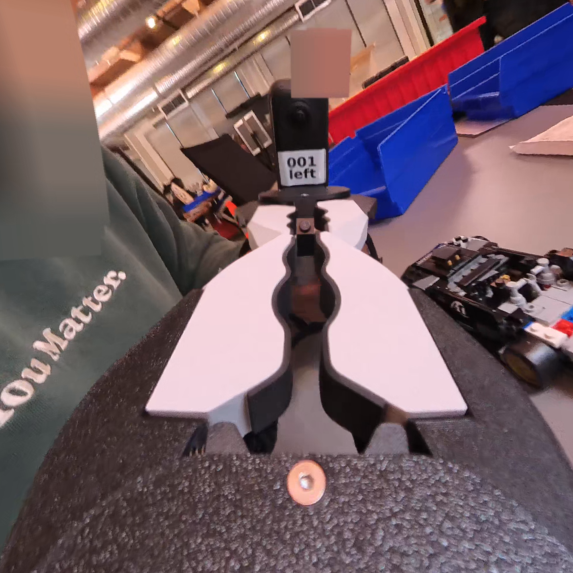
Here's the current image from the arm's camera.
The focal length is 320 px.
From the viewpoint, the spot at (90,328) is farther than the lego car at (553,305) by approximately 73 mm.
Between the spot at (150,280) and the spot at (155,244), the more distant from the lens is the spot at (155,244).
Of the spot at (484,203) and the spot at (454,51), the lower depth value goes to the spot at (484,203).
